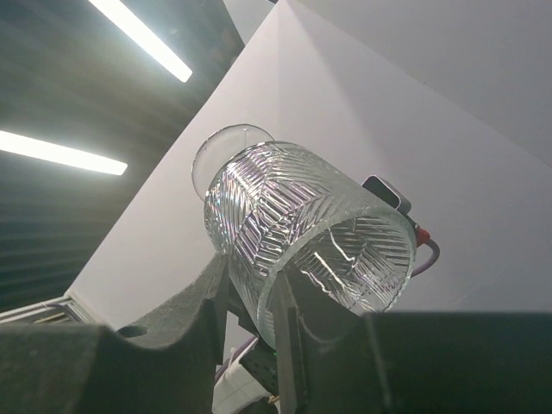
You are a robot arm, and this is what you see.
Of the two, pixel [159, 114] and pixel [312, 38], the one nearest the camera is pixel [312, 38].
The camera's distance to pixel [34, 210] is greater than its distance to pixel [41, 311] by 1669mm.
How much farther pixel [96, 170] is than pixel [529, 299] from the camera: 1894mm.
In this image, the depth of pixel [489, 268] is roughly 863mm.
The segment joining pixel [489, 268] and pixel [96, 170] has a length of 2659mm.
